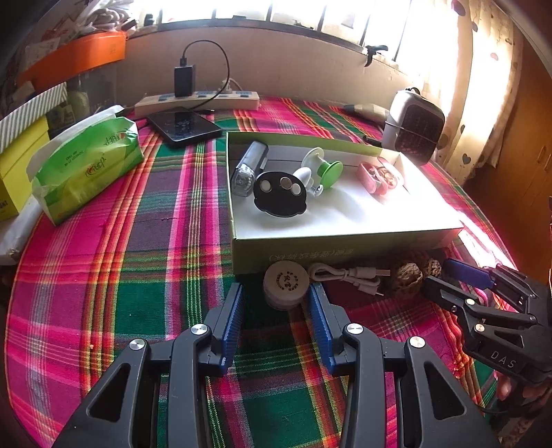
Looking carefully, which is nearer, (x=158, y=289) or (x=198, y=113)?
(x=158, y=289)

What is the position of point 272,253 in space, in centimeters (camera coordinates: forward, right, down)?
(12.4, -0.2, 1.1)

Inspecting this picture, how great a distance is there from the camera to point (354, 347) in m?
0.071

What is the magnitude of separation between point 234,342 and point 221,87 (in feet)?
1.488

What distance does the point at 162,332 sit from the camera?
4.08 inches

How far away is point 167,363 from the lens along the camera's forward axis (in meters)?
0.062

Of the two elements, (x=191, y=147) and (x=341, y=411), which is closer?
(x=341, y=411)

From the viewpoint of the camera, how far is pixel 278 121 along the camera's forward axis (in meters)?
0.328

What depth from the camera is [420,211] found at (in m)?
0.228

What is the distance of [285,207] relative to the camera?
0.171 metres

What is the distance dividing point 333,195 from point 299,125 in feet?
0.655

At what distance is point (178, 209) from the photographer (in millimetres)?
168

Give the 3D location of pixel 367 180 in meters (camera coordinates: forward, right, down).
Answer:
(0.226, 0.107, -0.063)

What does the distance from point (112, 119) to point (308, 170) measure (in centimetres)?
22.9

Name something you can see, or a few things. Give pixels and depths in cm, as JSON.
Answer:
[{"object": "round wooden box", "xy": [285, 284], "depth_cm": 12.0}]

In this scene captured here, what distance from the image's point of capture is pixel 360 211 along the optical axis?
202mm

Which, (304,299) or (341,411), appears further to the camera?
(304,299)

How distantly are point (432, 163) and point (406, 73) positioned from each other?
0.378m
